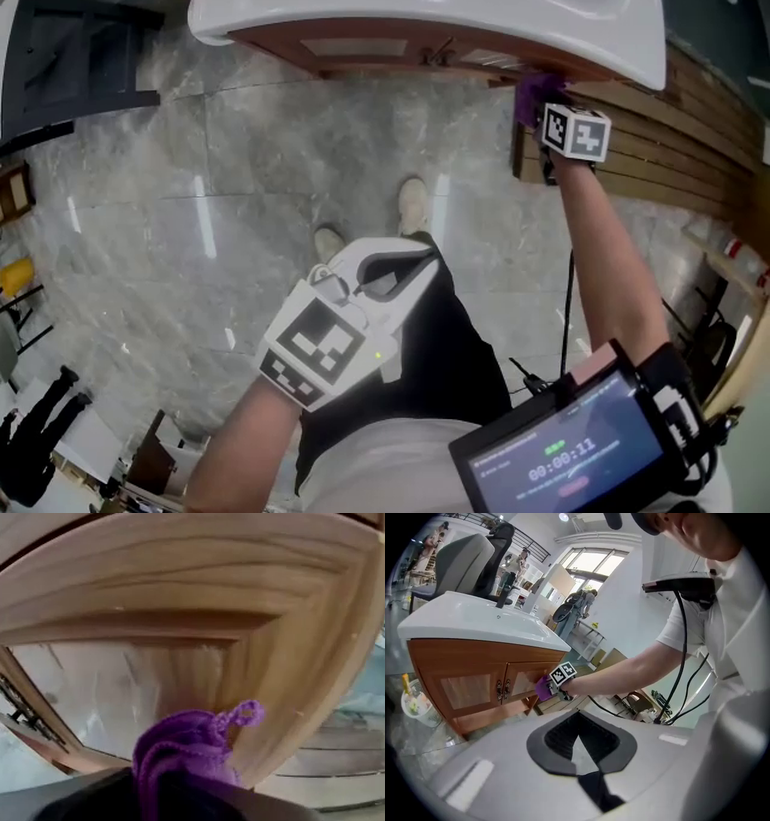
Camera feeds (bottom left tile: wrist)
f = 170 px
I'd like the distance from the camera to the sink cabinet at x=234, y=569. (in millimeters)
75
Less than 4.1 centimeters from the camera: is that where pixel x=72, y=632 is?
No
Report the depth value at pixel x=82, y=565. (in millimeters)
61
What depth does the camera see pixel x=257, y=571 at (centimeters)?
8.0
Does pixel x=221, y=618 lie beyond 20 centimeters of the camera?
No
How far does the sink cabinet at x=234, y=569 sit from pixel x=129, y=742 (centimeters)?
17.2
